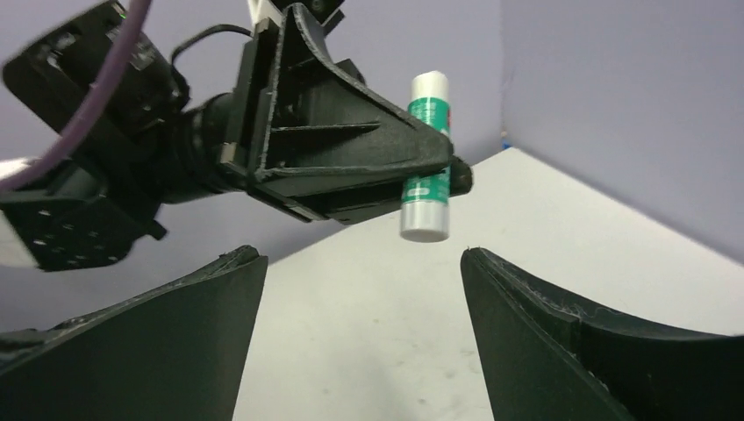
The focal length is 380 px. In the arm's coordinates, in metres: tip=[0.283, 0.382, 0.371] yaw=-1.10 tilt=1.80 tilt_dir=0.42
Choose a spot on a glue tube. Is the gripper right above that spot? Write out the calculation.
Glue tube: pixel (425, 208)
Going straight down, the gripper lands: below the image
Offset right in the image ≈ 0.027 m
Offset up in the image ≈ 0.010 m
Image right, in the arm's axes = (cos(yaw), sin(yaw)) = (cos(-1.10), sin(-1.10)) = (0.454, -0.891)
Image up, in the arm's axes = (-sin(yaw), cos(yaw)) = (0.891, 0.454)
Move = offset right * image right + offset up * image up = 0.027 * (0.454, -0.891) + 0.010 * (0.891, 0.454) = (0.021, -0.020) m
New position = tip + move = (0.283, 0.382) + (0.021, -0.020) = (0.304, 0.362) m
Distance to move = sqrt(0.021^2 + (-0.020)^2) = 0.029 m
Lined up (within 0.02 m)? 0.029 >= 0.02, so no
